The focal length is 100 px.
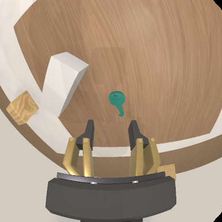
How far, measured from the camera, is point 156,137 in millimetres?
180

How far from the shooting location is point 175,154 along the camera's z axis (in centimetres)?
187.9

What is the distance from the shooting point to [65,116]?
6.99 inches

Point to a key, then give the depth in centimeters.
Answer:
(117,100), 13.6 centimeters

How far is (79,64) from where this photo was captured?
0.324 ft

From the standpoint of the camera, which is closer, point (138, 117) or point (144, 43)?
point (144, 43)

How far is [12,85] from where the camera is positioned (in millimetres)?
145

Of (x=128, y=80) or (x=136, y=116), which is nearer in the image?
(x=128, y=80)

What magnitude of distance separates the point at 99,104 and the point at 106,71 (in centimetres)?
5.4

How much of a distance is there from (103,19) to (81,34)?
0.032 m

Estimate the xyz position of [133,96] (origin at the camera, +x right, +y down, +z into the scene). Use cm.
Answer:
(3.1, -2.0, 13.2)

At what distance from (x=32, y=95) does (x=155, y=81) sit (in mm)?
226

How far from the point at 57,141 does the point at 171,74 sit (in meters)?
0.320

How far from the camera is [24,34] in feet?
0.250

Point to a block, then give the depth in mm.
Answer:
(61, 81), 95 mm

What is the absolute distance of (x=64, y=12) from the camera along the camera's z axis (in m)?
0.065

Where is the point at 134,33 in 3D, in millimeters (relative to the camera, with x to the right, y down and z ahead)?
(28, -84, 81)

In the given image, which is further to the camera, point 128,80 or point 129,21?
point 128,80

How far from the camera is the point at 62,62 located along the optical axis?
0.081 metres
